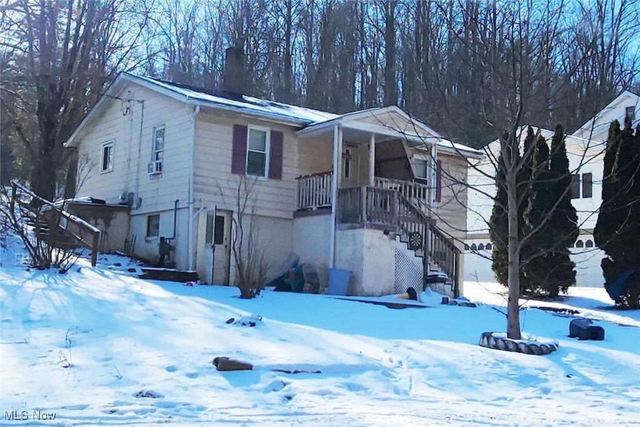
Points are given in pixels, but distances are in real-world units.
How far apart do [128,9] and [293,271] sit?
1601 centimetres

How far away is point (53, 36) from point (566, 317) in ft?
65.8

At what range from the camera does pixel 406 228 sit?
17953 millimetres

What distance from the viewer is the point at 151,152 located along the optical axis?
19594mm

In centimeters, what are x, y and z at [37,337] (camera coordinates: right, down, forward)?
(-359, 158, 928)

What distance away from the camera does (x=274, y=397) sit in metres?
7.64

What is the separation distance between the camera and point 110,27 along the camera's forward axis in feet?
97.8

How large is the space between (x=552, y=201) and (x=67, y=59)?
57.8ft

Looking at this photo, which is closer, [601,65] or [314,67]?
[601,65]

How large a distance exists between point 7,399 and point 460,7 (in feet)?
29.4

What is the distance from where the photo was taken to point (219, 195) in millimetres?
17953

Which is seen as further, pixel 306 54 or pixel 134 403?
pixel 306 54

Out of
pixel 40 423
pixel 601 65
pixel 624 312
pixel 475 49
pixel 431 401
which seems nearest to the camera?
pixel 40 423

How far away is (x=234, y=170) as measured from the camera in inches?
719

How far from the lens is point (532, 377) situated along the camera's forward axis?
9.25 meters

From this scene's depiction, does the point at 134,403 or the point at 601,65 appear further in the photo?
the point at 601,65

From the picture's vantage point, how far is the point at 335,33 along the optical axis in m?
41.7

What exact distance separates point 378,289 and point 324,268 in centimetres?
166

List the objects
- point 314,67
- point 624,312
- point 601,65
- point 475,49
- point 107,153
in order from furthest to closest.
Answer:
point 314,67 > point 601,65 > point 107,153 > point 624,312 > point 475,49

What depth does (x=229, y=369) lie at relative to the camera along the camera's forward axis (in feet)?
27.7

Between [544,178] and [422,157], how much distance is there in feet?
12.8

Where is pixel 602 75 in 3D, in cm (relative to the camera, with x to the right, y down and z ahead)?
(1263, -614, 3259)

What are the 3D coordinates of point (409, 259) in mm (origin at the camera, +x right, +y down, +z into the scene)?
(2179, 1131, 17859)
